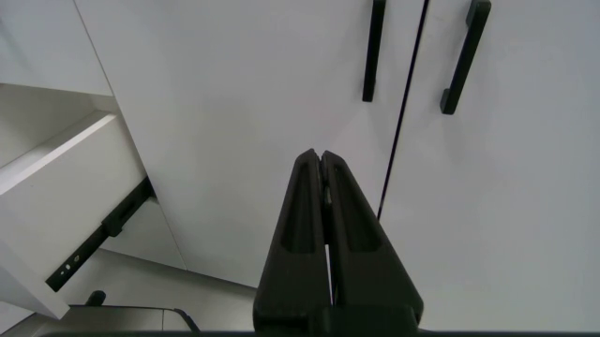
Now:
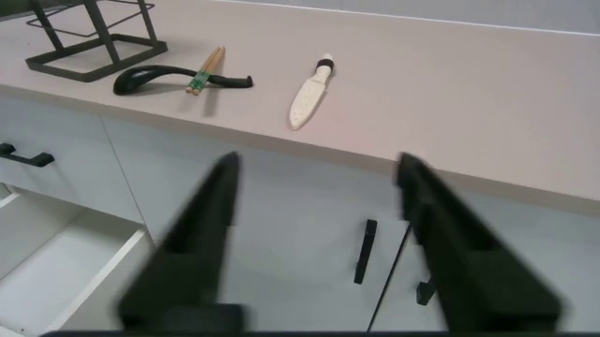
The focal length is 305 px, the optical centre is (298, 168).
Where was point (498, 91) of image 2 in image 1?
out of view
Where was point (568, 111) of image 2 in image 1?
out of view
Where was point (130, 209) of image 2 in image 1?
[94, 75]
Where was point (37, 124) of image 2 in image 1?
out of view
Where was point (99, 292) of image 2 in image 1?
[60, 166]
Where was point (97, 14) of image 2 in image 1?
out of view
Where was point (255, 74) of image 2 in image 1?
out of view
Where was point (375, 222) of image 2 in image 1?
out of view
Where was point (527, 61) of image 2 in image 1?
out of view
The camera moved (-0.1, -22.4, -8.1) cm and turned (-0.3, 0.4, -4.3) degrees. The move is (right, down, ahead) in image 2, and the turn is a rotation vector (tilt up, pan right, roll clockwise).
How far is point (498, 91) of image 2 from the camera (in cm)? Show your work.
Same point in image 1: out of view, so can't triangulate
Estimated depth: about 40.1 cm
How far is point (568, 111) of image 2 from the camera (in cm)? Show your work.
Same point in image 1: out of view, so can't triangulate
Estimated depth: about 36.6 cm
